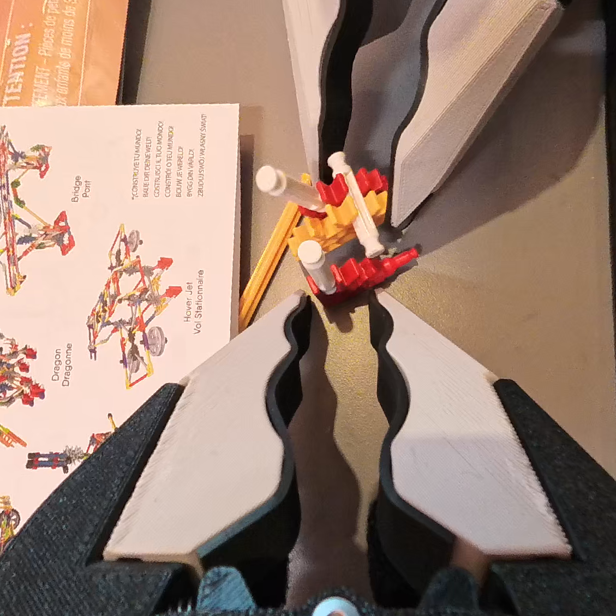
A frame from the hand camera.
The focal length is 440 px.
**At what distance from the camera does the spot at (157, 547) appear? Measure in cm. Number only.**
6.3

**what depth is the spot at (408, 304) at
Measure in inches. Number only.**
5.9

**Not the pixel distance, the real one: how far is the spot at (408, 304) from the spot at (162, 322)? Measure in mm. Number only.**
83

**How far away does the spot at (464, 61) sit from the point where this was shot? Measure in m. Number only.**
0.102

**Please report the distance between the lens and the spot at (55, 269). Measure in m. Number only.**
0.157

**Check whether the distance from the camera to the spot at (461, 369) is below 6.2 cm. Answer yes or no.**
no

